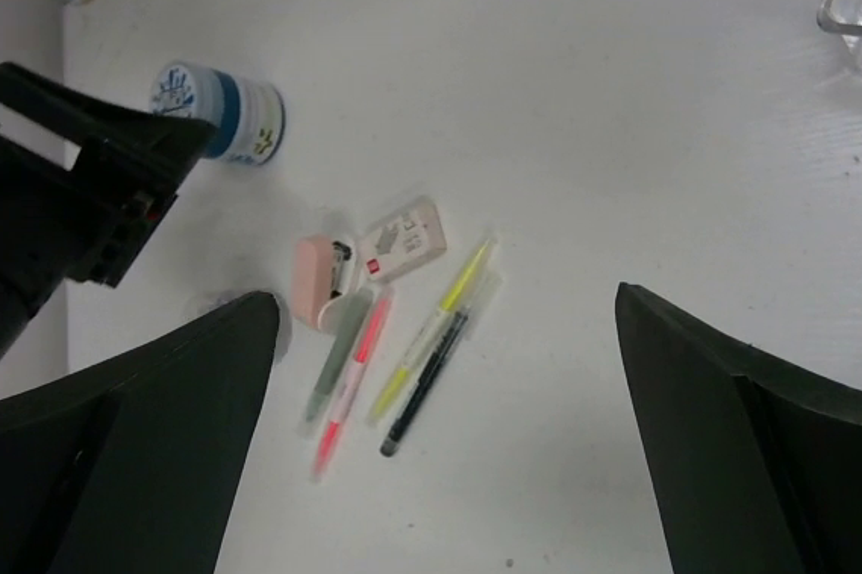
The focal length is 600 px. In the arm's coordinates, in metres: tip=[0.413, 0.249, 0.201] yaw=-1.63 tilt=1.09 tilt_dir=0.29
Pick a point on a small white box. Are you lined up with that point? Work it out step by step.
Small white box: pixel (400, 243)
Where the gripper would land, going straight down: (657, 293)
Error right in the image ≈ -0.147 m
Error up in the image ≈ 0.031 m
Image right, in the arm's axes = (cos(yaw), sin(yaw)) = (cos(-1.63), sin(-1.63)) = (-0.059, -0.998)
Image up, in the arm's axes = (-sin(yaw), cos(yaw)) = (0.998, -0.059)
Move = error right × image right + error up × image up = -0.147 × (-0.059, -0.998) + 0.031 × (0.998, -0.059) = (0.040, 0.145) m
New position = tip + move = (0.413, 0.249) + (0.040, 0.145) = (0.453, 0.394) m
Length of the move = √(0.040² + 0.145²) = 0.150 m
Lined up (within 0.02 m)? 0.150 ≥ 0.02, so no
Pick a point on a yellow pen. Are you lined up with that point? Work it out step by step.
Yellow pen: pixel (471, 271)
Where the gripper would land, going straight down: (657, 293)
Error right in the image ≈ -0.105 m
Error up in the image ≈ 0.014 m
Image right, in the arm's axes = (cos(yaw), sin(yaw)) = (cos(-1.63), sin(-1.63)) = (-0.059, -0.998)
Image up, in the arm's axes = (-sin(yaw), cos(yaw)) = (0.998, -0.059)
Move = error right × image right + error up × image up = -0.105 × (-0.059, -0.998) + 0.014 × (0.998, -0.059) = (0.020, 0.104) m
New position = tip + move = (0.413, 0.249) + (0.020, 0.104) = (0.433, 0.353) m
Length of the move = √(0.020² + 0.104²) = 0.106 m
Lined up (within 0.02 m)? 0.106 ≥ 0.02, so no
